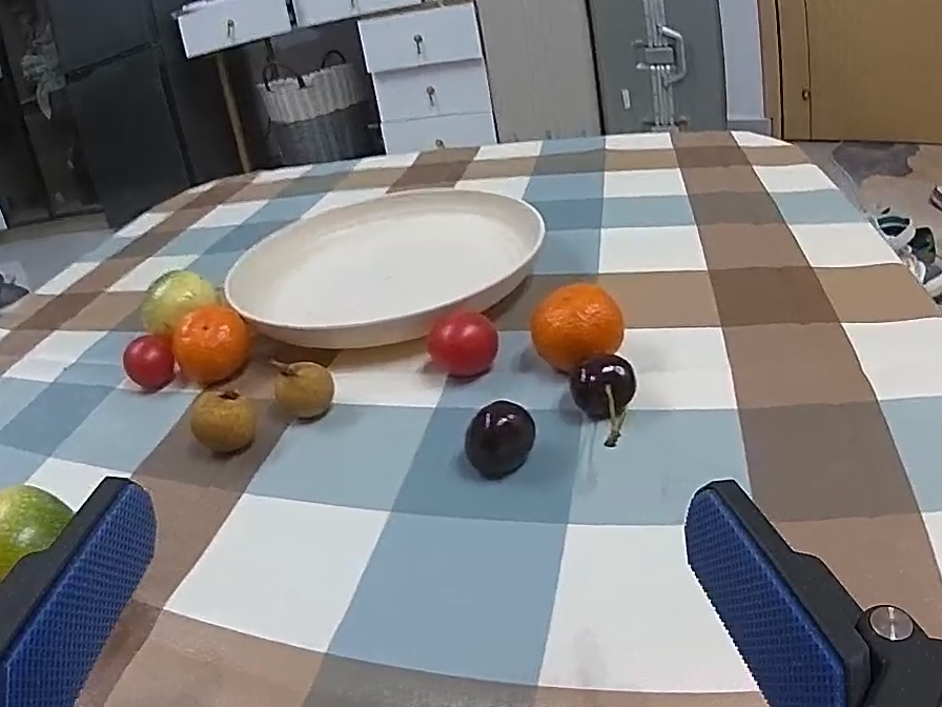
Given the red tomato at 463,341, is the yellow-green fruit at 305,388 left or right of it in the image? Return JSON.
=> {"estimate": "left"}
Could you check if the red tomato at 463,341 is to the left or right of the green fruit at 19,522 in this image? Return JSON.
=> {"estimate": "right"}
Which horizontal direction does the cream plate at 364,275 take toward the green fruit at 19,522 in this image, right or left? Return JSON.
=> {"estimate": "left"}
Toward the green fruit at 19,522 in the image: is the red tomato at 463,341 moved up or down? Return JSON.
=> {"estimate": "down"}
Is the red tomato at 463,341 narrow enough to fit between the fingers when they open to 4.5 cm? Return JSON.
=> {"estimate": true}
